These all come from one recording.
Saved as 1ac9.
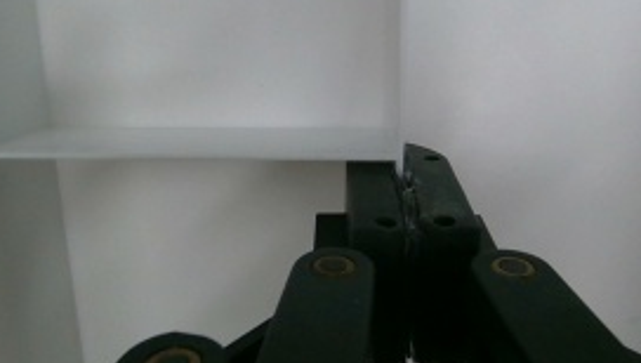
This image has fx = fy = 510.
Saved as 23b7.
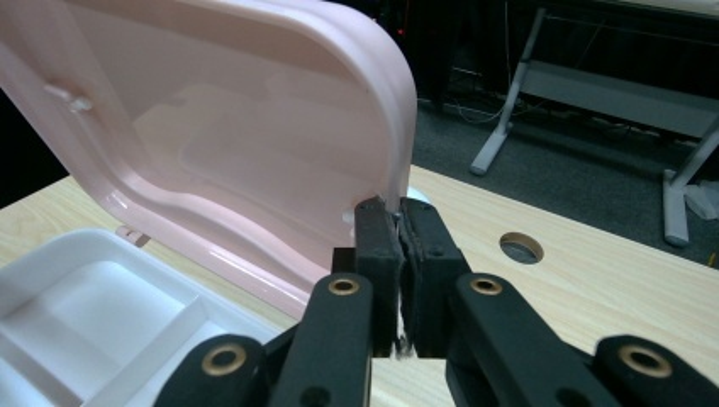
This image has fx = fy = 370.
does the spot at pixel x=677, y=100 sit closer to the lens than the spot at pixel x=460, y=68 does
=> yes
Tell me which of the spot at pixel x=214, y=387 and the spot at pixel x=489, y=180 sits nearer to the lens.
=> spot at pixel x=214, y=387
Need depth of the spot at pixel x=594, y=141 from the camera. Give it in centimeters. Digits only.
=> 190.1
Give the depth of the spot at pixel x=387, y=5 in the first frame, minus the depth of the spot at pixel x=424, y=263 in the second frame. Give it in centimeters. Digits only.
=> 7.8
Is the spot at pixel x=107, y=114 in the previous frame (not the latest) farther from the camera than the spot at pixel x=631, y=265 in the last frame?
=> no
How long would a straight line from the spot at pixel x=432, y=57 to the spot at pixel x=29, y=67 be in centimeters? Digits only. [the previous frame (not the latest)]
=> 12.8
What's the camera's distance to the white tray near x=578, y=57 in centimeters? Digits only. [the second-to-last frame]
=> 15.6
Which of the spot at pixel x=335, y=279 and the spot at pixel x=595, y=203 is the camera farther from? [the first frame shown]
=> spot at pixel x=595, y=203
